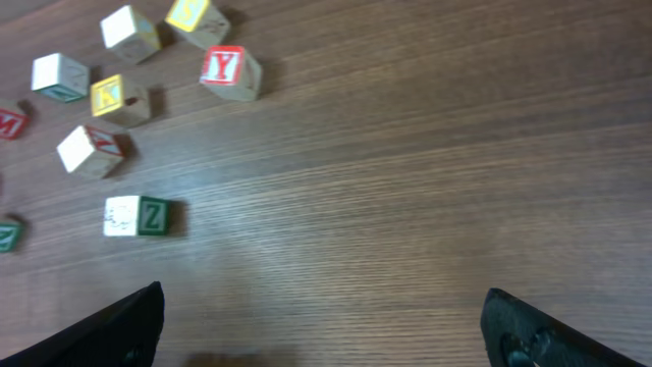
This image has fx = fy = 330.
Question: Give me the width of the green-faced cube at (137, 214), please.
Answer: Roughly 28 mm.

